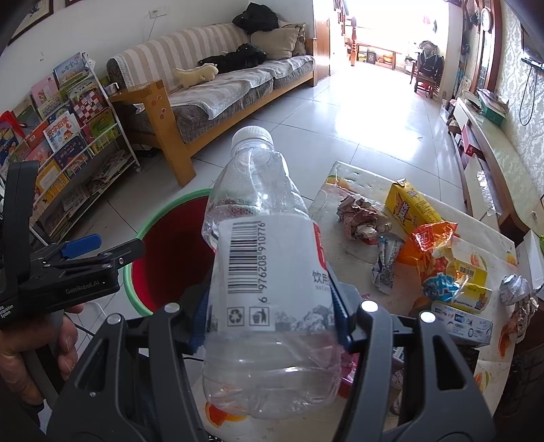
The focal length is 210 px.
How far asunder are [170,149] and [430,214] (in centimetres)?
104.4

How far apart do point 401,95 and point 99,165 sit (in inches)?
129.13

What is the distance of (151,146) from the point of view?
47.41 inches

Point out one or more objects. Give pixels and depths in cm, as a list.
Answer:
- red bin [170,252]: 38.4 cm
- littered table [357,258]: 29.1 cm
- empty plastic bottle [269,269]: 7.6 cm

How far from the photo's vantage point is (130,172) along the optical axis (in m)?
1.273

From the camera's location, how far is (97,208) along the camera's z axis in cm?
107.5

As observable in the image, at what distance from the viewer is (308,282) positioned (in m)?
0.077

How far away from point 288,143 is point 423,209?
1.108 m

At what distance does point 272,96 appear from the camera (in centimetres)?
144.3

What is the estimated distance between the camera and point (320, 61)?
1944 mm

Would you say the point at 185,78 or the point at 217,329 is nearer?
the point at 217,329

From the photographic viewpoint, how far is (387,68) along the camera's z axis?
305.7cm

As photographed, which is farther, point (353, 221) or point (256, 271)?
point (353, 221)

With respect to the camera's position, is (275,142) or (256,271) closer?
(256,271)

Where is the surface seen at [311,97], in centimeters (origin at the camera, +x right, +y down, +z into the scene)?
(40.2, -112.8, 179.1)

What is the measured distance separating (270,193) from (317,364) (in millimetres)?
81

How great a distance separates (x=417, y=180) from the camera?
0.998 metres

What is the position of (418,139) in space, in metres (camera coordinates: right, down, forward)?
(1.174, -0.589, 1.287)
